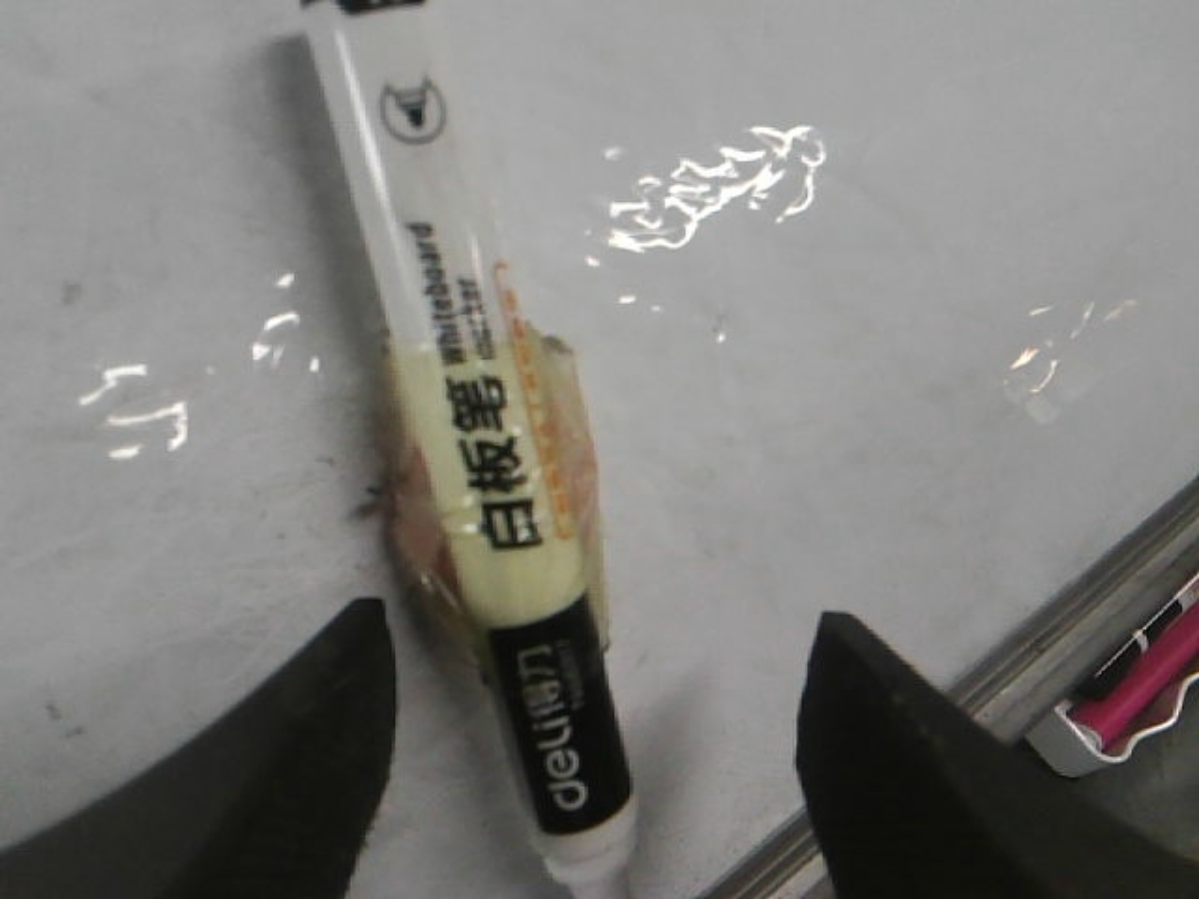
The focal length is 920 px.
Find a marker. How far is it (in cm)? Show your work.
Pixel: (476, 412)
Edges: (424, 458), (555, 427)
Apparent size = √((555 - 424)² + (458 - 427)²) = 135 px
True size ≈ 1.6 cm
Distance from the camera = focal length · true size / apparent size = 920 · 1.6 / 135 = 10.9 cm
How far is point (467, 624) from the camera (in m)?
0.110
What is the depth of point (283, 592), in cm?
11.6
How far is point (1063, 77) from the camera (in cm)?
18.9
